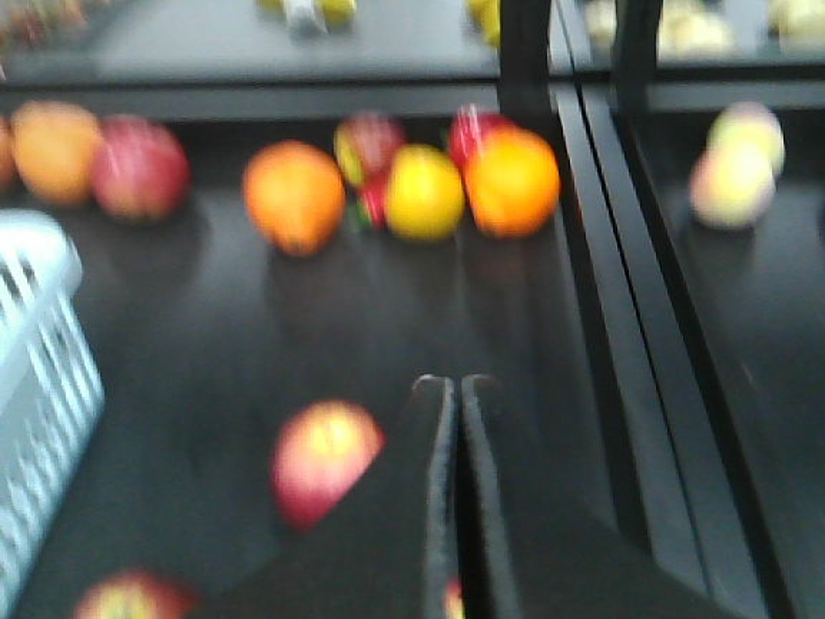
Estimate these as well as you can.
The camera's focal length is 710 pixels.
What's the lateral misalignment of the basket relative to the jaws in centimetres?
left by 26.3
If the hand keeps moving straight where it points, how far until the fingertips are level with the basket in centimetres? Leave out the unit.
30.2
